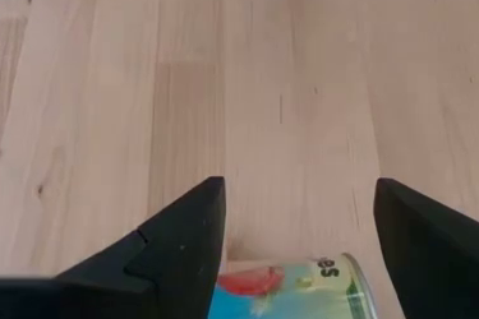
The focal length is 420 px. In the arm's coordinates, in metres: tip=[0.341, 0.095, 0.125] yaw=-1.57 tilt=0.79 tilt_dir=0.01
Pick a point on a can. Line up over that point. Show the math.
Can: at (291, 309)
Spot straight below the gripper: (285, 263)
Offset right in the picture ≈ 0.000 m
Offset up in the picture ≈ -0.025 m
Picture right, in the arm's axes = (cos(yaw), sin(yaw)) = (cos(-1.57), sin(-1.57)) = (0.001, -1.000)
Picture up, in the arm's axes = (-sin(yaw), cos(yaw)) = (1.000, 0.001)
Move = offset right × picture right + offset up × picture up = 0.000 × (0.001, -1.000) + (-0.025) × (1.000, 0.001) = (-0.025, 0.000) m
Goal = tip + move = (0.341, 0.095) + (-0.025, 0.000) = (0.316, 0.095) m
Length of the move = √((-0.025)² + 0.000²) = 0.025 m
Lined up already (within 0.02 m)? 0.025 ≥ 0.02, so no
